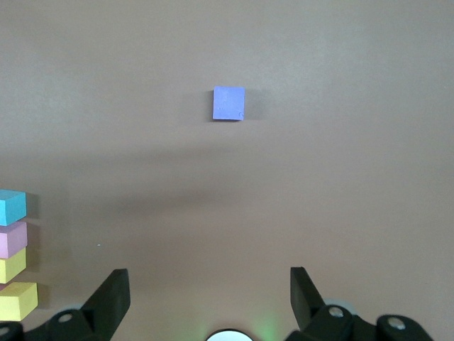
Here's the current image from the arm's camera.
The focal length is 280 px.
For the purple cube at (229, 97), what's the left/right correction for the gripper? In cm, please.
That's 1.6 centimeters to the right.
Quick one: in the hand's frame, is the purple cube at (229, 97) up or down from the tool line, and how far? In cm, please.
Go 15.8 centimeters up.
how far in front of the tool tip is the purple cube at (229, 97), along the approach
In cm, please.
Around 38.6 centimeters forward.
